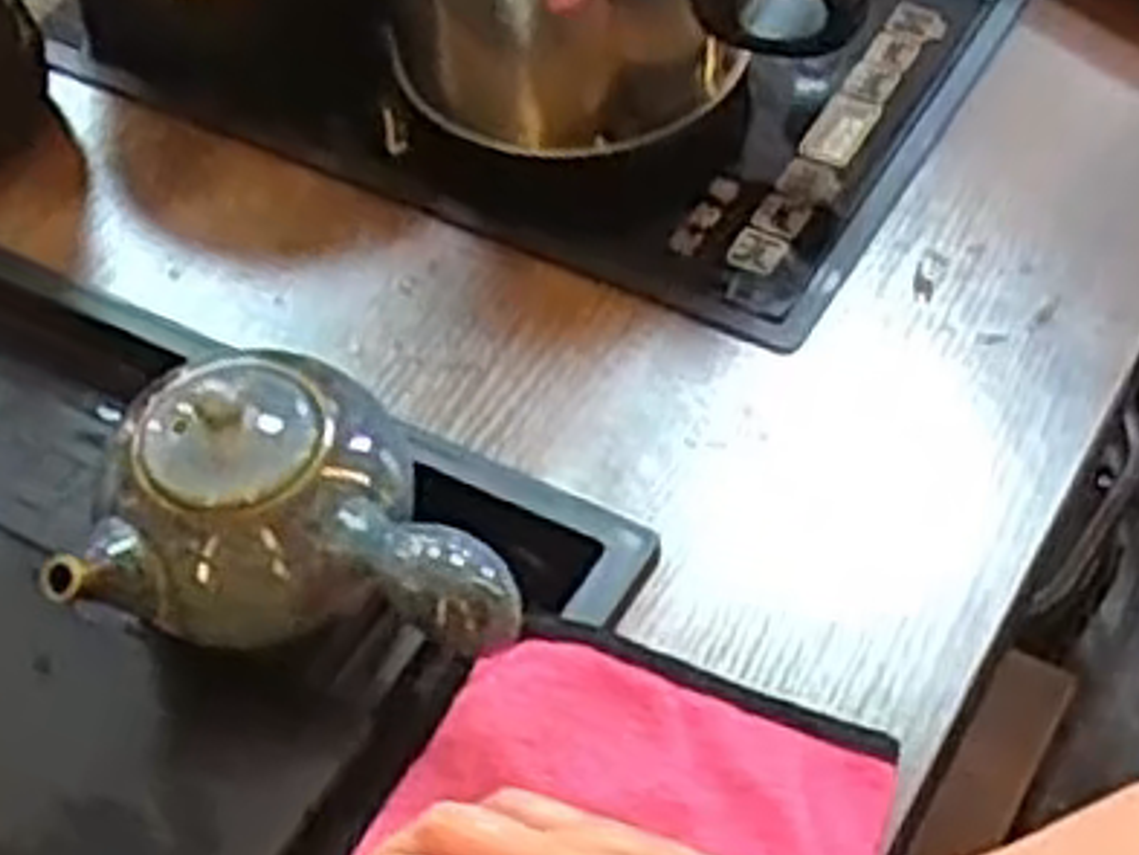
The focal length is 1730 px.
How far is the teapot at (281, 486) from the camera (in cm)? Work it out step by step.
Edge pixels: (40, 577), (517, 583)
True size: about 14.1 cm
Apparent size = sqrt((517 - 40)^2 + (583 - 577)^2) = 477 px
Depth = focal length * true size / apparent size = 1730 * 14.1 / 477 = 51.1 cm
